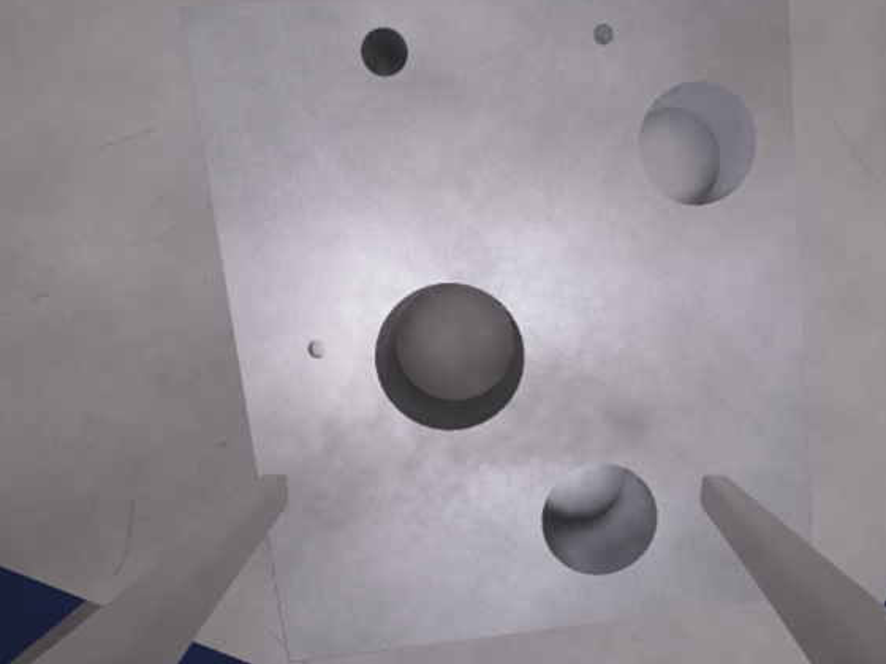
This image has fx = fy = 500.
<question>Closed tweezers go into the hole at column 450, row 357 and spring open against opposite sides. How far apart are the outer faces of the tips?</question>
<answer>approximately 0.043 m</answer>
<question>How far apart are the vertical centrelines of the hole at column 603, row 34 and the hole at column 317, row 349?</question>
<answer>approximately 0.118 m</answer>
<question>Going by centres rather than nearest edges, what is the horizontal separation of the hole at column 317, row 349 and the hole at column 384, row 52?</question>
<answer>approximately 0.084 m</answer>
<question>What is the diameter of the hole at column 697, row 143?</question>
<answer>approximately 0.034 m</answer>
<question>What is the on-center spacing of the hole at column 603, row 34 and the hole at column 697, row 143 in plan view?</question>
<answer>approximately 0.040 m</answer>
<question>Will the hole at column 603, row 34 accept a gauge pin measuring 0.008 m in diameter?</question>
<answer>no</answer>
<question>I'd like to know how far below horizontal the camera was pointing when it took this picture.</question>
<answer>approximately 83°</answer>
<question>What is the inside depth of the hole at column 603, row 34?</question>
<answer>approximately 0.006 m</answer>
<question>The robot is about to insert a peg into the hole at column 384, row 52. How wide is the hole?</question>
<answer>approximately 0.013 m</answer>
